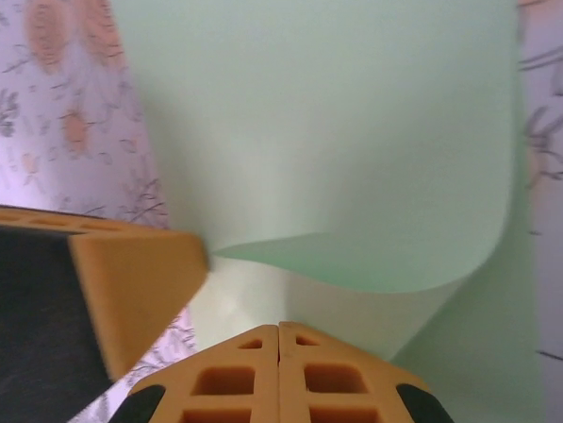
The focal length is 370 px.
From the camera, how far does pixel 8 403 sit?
75 millimetres

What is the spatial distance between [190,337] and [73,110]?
9.5 centimetres

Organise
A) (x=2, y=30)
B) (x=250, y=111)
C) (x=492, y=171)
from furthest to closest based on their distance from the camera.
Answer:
(x=2, y=30) → (x=250, y=111) → (x=492, y=171)

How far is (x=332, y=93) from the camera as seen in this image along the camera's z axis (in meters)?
0.080

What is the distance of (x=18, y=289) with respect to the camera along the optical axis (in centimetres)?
7.5

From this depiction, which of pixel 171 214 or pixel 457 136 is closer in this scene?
pixel 457 136

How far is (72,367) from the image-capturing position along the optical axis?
3.15 inches

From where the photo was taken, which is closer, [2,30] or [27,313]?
[27,313]

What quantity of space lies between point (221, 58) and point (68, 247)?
0.189 ft

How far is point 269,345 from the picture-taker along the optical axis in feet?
0.261

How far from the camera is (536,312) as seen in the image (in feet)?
0.225

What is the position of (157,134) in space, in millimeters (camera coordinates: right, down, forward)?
(-39, -24, 115)

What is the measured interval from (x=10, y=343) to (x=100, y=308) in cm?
1.8

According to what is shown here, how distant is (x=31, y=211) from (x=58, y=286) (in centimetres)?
4.6

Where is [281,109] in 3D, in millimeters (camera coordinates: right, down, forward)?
(0, -24, 88)

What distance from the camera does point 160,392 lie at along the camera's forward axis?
0.062 m

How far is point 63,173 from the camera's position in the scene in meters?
0.155

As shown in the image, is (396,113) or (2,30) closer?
(396,113)

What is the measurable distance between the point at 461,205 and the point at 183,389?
0.198ft

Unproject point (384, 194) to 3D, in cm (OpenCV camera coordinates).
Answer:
(2.2, -0.4, 7.8)

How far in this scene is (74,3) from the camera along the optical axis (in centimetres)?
12.2

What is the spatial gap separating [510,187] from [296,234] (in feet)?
0.156

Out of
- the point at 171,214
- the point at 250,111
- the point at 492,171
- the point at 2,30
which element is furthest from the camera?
the point at 2,30
